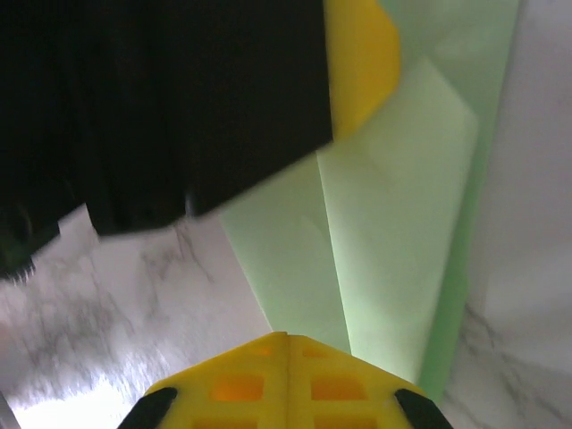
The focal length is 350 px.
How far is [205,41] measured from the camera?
0.064 metres

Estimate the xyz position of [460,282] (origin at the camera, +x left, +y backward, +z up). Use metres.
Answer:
(-0.050, -0.100, -0.019)

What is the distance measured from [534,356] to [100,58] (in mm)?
122

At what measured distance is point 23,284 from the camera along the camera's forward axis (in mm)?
265

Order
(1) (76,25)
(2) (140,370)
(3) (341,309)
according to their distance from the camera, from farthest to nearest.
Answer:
1. (2) (140,370)
2. (3) (341,309)
3. (1) (76,25)

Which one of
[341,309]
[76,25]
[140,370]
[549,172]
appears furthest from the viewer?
[140,370]

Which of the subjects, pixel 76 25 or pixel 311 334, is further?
pixel 311 334

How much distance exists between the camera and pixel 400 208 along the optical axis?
0.359ft

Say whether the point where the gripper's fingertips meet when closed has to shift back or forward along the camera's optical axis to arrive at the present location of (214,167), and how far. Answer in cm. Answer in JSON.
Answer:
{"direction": "back", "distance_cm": 2.1}

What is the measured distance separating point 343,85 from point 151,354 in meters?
0.166

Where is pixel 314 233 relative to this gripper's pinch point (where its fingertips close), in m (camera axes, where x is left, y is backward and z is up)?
(-0.010, -0.033, 0.030)

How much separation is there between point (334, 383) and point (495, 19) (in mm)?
101

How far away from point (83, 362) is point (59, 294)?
0.049 m

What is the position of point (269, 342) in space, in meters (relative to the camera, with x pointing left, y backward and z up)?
(0.004, -0.084, -0.030)

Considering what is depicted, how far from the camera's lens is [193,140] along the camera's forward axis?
0.069 m

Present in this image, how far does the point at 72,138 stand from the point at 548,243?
0.371ft

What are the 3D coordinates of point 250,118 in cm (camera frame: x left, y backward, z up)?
(0.7, -7.1, 2.0)

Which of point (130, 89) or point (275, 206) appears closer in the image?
point (130, 89)

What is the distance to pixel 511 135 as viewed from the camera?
9.2 cm

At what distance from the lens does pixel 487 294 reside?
0.316 feet

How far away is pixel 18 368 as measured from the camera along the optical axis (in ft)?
0.902

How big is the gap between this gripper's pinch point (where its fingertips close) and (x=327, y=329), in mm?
35

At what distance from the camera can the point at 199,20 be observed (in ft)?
0.205

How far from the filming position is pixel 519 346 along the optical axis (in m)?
0.092

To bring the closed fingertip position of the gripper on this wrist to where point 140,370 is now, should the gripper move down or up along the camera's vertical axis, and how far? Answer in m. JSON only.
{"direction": "down", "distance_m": 0.045}
